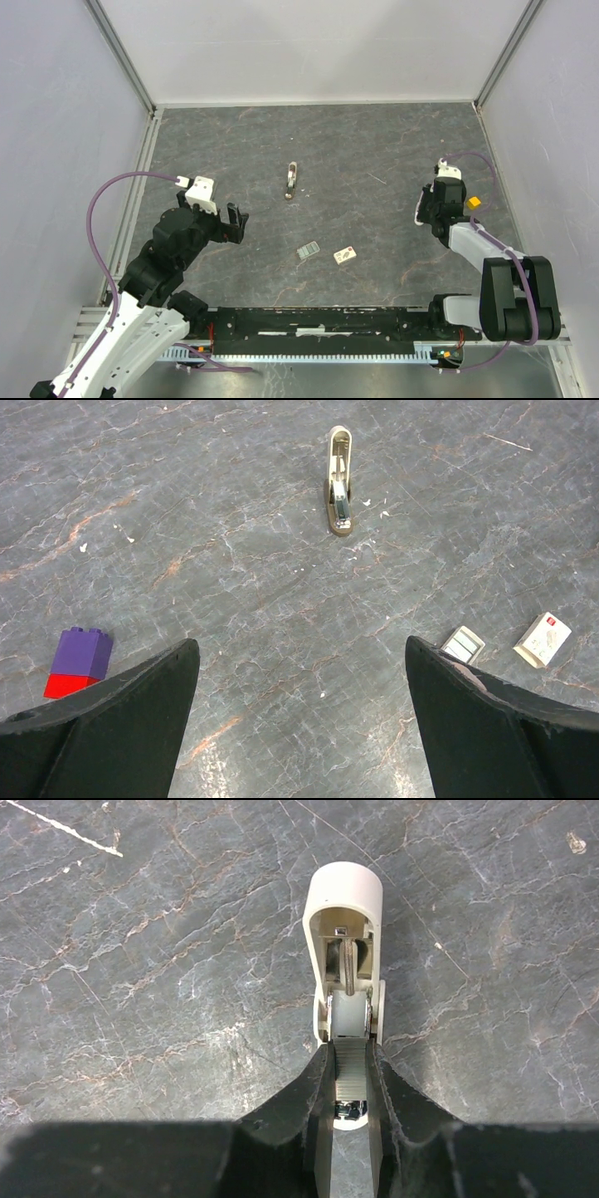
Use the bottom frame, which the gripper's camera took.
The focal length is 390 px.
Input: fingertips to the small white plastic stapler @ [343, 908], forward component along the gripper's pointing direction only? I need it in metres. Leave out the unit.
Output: 0.015
